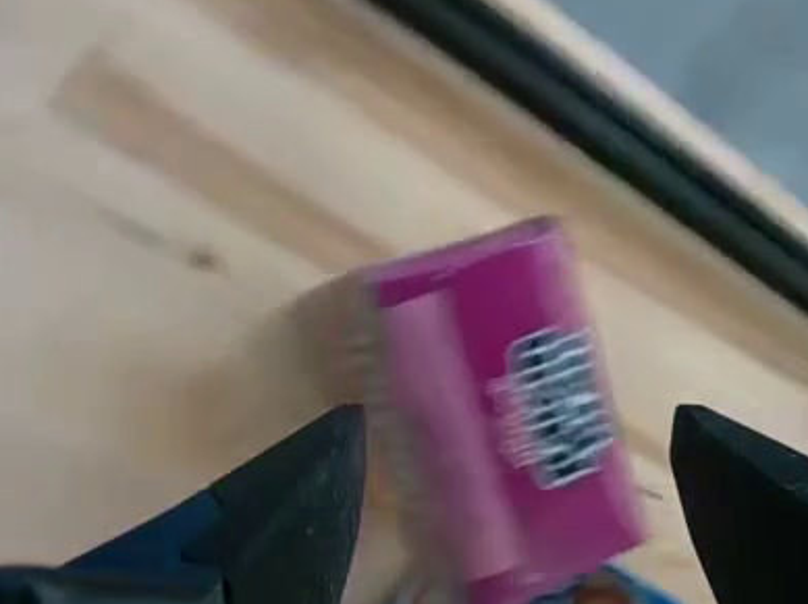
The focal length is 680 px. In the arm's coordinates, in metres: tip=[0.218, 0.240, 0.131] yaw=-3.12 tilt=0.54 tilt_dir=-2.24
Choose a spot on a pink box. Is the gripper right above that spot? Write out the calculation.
Pink box: at (489, 385)
Where the gripper would land: (477, 426)
Gap right in the picture ≈ 0.002 m
Gap up in the picture ≈ 0.008 m
Picture right, in the arm's axes = (cos(yaw), sin(yaw)) = (cos(-3.12), sin(-3.12)) = (-1.000, -0.022)
Picture up, in the arm's axes = (-sin(yaw), cos(yaw)) = (0.022, -1.000)
Move = gap right × picture right + gap up × picture up = 0.002 × (-1.000, -0.022) + 0.008 × (0.022, -1.000) = (-0.002, -0.008) m
Goal = tip + move = (0.218, 0.240) + (-0.002, -0.008) = (0.216, 0.232) m
Length of the move = √((-0.002)² + (-0.008)²) = 0.008 m
Lined up (within 0.02 m)? 0.008 < 0.02, so yes
